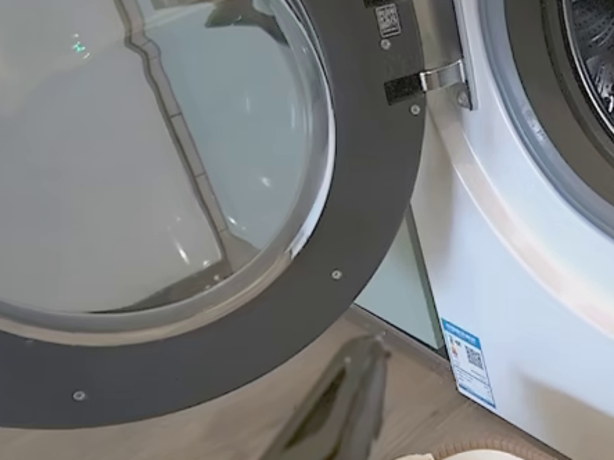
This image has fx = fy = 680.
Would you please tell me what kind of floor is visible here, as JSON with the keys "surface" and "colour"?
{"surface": "wood-look floor", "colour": "greyish brown"}

Given the spot at pixel [244, 452] and the spot at pixel [559, 119], return the one farther from the camera.
the spot at pixel [244, 452]

Tell me how far into the scene the spot at pixel [550, 78] sits, measured from the camera.
52.0cm

Where along the depth axis is the hinge at [423, 28], counting from the camera?
53.6cm

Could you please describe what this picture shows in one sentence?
A white front-loading washing machine stands with its round, dark-rimmed glass door wide open, while a dark gripper finger reaches in from the bottom of the view.

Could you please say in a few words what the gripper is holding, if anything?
Nothing that can be seen.

